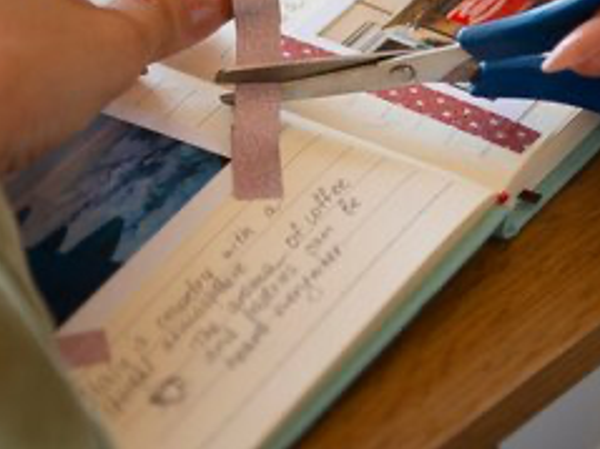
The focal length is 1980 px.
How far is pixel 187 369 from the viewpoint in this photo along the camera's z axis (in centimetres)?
69

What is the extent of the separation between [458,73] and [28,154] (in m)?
0.18

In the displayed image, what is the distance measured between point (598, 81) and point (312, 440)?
205 mm

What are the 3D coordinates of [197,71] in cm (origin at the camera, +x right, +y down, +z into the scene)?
(-4, -6, 82)

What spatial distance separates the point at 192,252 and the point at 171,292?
2 centimetres

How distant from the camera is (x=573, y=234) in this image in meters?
0.77

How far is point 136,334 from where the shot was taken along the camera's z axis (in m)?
0.71

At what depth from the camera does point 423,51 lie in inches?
31.3

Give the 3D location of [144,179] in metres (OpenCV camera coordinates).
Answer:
(-0.06, -0.02, 0.77)

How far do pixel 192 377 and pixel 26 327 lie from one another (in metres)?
0.08

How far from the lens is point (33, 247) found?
733 mm

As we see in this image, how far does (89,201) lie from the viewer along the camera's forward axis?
0.75 m

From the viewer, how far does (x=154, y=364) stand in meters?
0.70

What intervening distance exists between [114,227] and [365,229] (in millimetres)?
93

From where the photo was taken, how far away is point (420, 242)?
2.42 feet

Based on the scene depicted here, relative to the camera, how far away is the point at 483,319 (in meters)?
0.73

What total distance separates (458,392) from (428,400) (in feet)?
0.04

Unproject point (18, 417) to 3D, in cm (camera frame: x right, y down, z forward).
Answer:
(-9, 6, 61)
